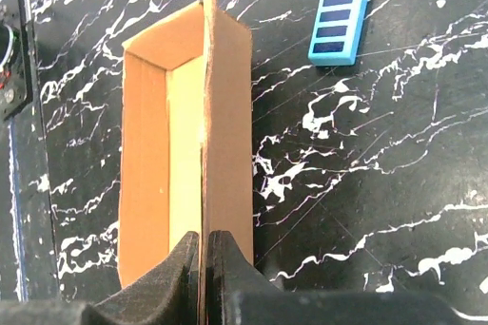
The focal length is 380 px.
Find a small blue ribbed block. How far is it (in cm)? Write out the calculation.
Position in the image: (341, 11)
Edges: (317, 14), (362, 23)
Apparent size = sqrt((362 - 317)^2 + (23 - 14)^2) = 46 px
Actual size: about 3.2 cm
Distance = focal length * actual size / apparent size = 380 * 3.2 / 46 = 26.4 cm
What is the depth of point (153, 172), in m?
0.311
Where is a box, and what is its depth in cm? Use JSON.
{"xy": [186, 88], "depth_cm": 30.6}
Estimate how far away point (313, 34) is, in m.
0.255
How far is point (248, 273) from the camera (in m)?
0.097
